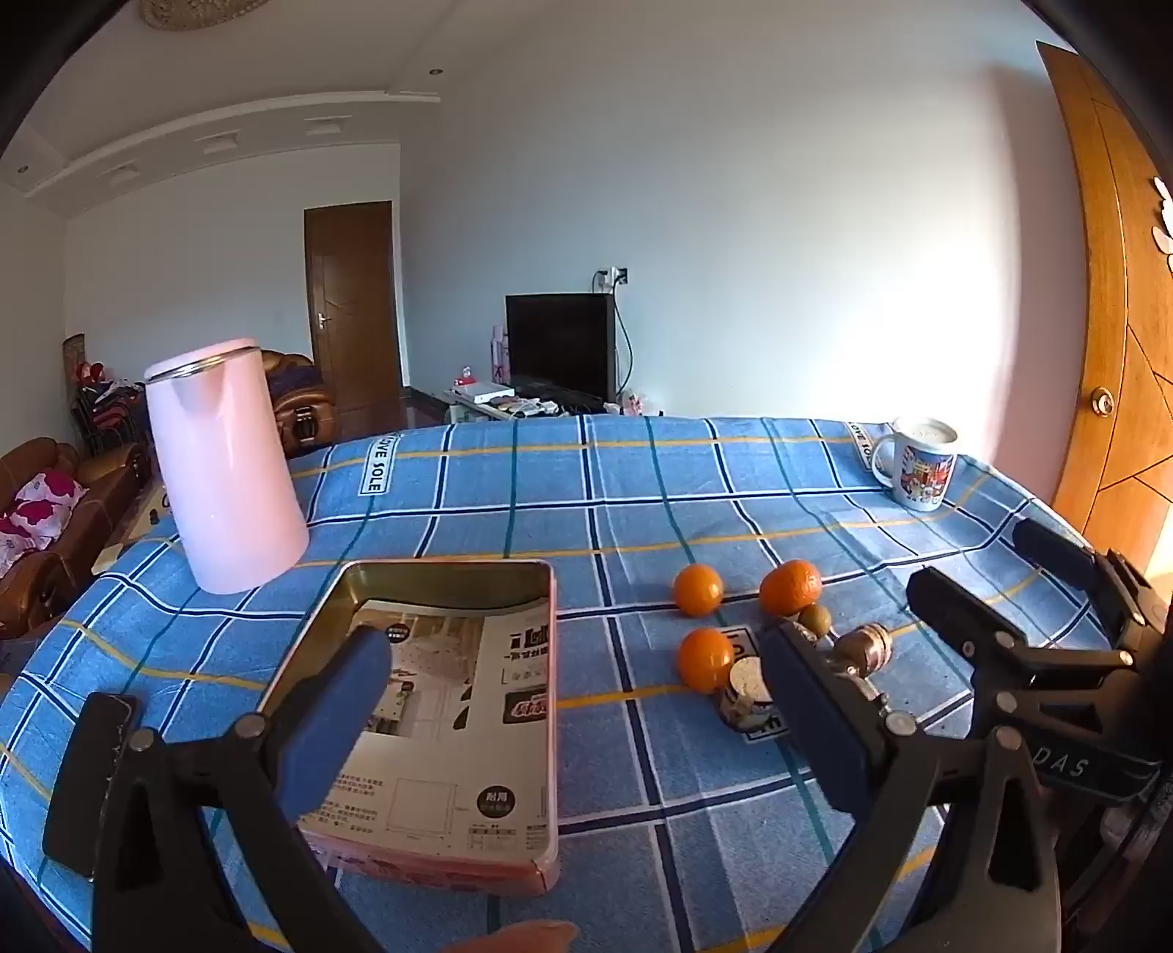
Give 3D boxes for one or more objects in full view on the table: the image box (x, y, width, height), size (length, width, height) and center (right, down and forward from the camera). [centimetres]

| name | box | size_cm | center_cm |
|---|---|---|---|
| orange fruit | [676, 628, 59, 66] | [3.1, 3.0, 2.8] | [6.9, 11.0, 23.8] |

